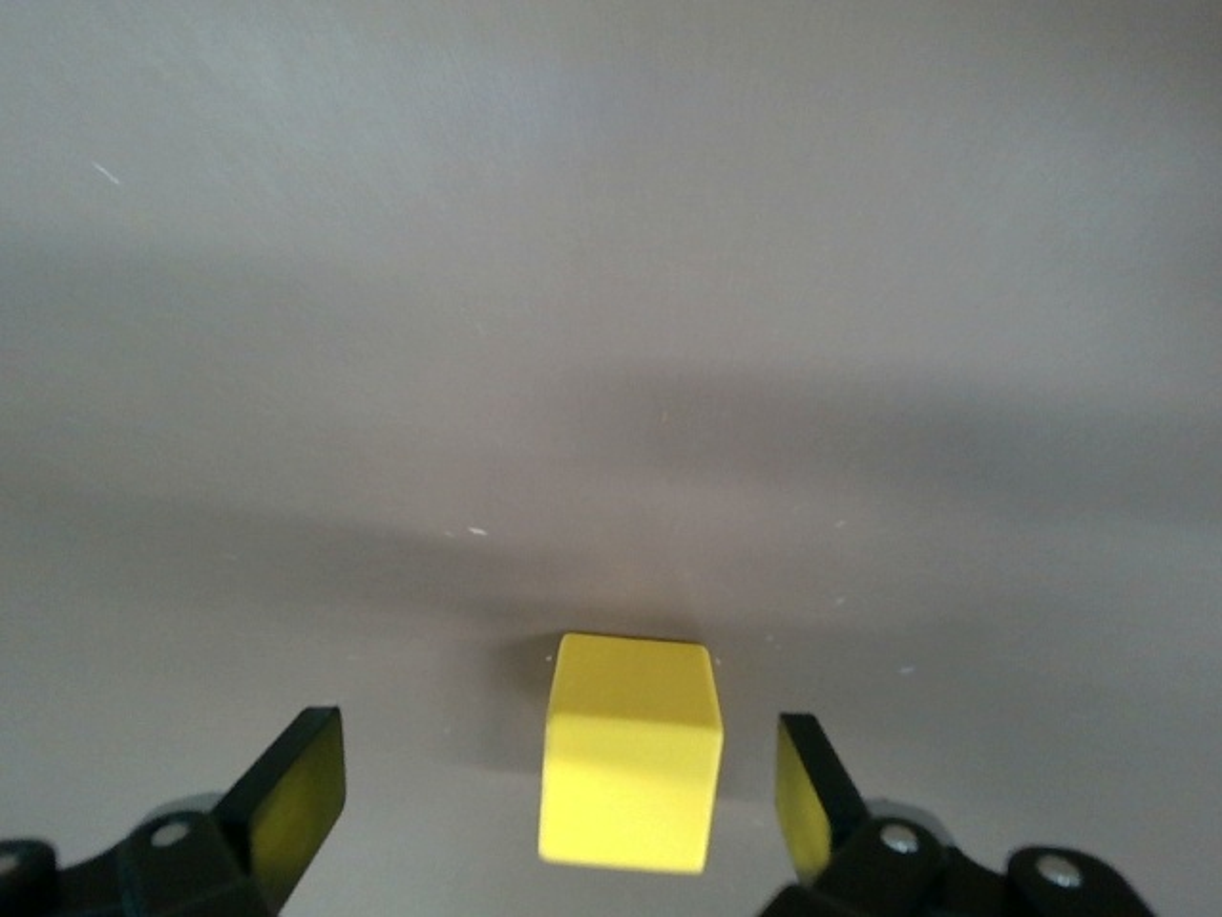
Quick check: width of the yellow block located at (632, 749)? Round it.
5 cm.
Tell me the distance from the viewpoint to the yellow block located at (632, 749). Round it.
20 cm.
